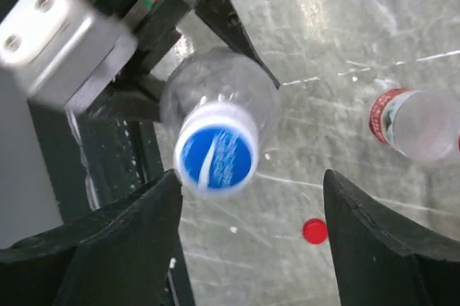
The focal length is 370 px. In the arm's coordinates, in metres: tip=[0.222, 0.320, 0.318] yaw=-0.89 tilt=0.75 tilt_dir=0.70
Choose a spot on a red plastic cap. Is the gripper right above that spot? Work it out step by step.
Red plastic cap: at (316, 227)
Where the gripper would land: (251, 178)
Gap right in the image ≈ 0.059 m
Gap up in the image ≈ -0.137 m
Image right, in the arm's axes = (cos(yaw), sin(yaw)) = (cos(-0.89), sin(-0.89)) = (0.629, -0.777)
Image up, in the arm's axes = (-sin(yaw), cos(yaw)) = (0.777, 0.629)
Move = gap right × image right + gap up × image up = 0.059 × (0.629, -0.777) + (-0.137) × (0.777, 0.629) = (-0.069, -0.132) m
New position = tip + move = (0.222, 0.320) + (-0.069, -0.132) = (0.153, 0.188) m
Distance to move = √((-0.069)² + (-0.132)²) = 0.149 m
Lined up (within 0.02 m)? 0.149 ≥ 0.02, so no
